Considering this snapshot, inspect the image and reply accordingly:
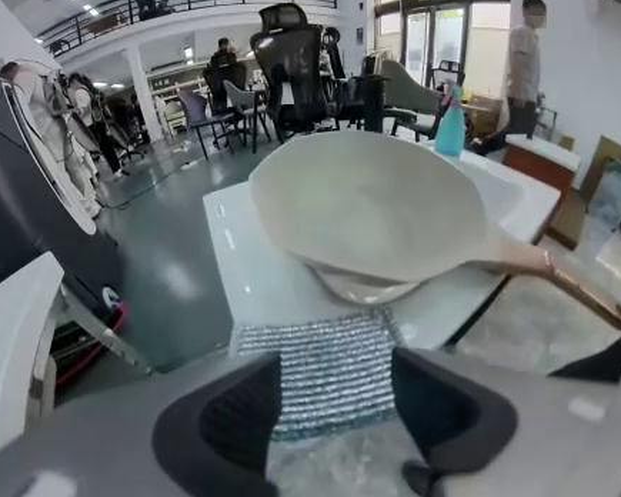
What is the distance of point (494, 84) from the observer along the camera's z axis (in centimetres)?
242.0

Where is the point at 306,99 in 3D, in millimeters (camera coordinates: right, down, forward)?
(-51, -1059, 1354)

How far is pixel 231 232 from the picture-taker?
1.037ft

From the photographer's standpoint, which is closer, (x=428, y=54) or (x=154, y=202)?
(x=154, y=202)

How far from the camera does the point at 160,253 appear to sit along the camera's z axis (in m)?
1.097

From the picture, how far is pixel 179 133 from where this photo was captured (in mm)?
4631

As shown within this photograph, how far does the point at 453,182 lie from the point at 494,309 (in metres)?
1.076

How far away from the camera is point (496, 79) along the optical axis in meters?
2.346

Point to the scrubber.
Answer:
(333, 372)

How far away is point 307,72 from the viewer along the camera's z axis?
4.017 feet

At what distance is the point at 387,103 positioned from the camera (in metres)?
1.108

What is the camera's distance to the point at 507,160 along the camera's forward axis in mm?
871

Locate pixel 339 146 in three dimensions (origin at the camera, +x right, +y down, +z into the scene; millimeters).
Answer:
(48, -181, 356)

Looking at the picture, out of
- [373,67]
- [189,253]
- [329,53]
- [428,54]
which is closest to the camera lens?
[189,253]

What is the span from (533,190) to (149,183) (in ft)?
9.561

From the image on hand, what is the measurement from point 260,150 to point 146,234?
60.42 inches

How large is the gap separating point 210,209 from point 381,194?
0.994 ft

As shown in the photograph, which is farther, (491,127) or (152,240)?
(491,127)
